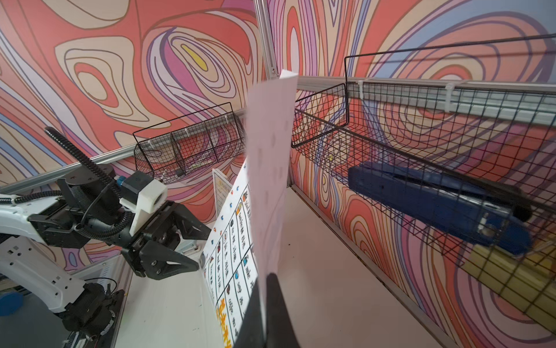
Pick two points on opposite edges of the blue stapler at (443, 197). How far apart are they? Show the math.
True span ≈ 5.6 cm
Edge pixels: (433, 226), (451, 176)
Apparent span = √((451 - 433)² + (226 - 176)²) = 53 px
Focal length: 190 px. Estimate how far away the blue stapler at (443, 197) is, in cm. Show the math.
Depth = focal length · true span / apparent span = 190 · 5.6 / 53 = 20.1 cm
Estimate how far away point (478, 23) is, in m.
0.249
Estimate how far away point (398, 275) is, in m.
0.520
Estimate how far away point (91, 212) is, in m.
0.287
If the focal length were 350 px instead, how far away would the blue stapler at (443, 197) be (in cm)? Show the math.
Depth = focal length · true span / apparent span = 350 · 5.6 / 53 = 37.0 cm
